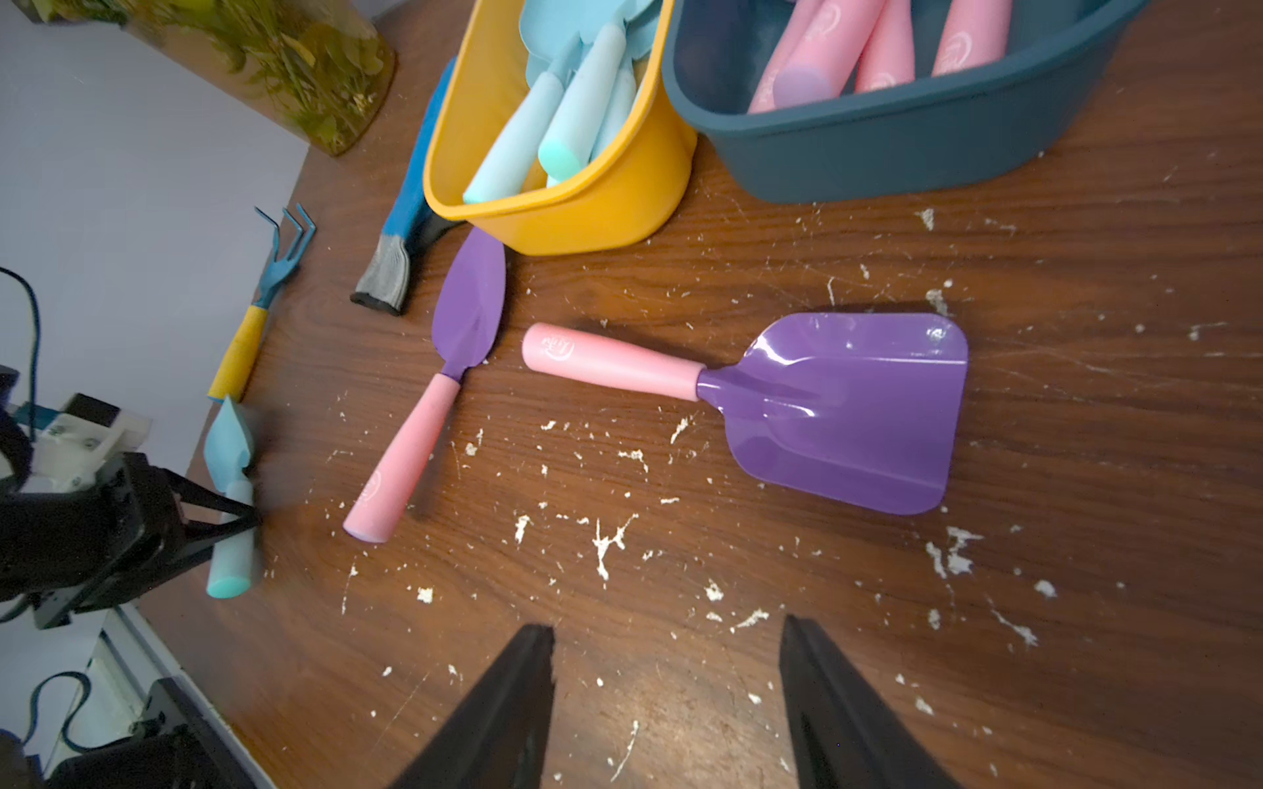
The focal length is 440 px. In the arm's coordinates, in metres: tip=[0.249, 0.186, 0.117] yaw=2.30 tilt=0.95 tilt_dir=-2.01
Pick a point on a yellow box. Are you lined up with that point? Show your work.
Yellow box: at (602, 209)
Spot straight below the gripper: (777, 623)
Error right in the picture ≈ -0.057 m
Error up in the picture ≈ 0.178 m
Picture right, in the arm's axes = (cos(yaw), sin(yaw)) = (cos(2.30), sin(2.30)) = (-0.666, 0.746)
Picture up, in the arm's axes = (-sin(yaw), cos(yaw)) = (-0.746, -0.666)
Move = error right × picture right + error up × picture up = -0.057 × (-0.666, 0.746) + 0.178 × (-0.746, -0.666) = (-0.095, -0.161) m
New position = tip + move = (0.249, 0.186) + (-0.095, -0.161) = (0.154, 0.025) m
Distance to move = √((-0.095)² + (-0.161)²) = 0.187 m
Lined up (within 0.02 m)? 0.187 ≥ 0.02, so no
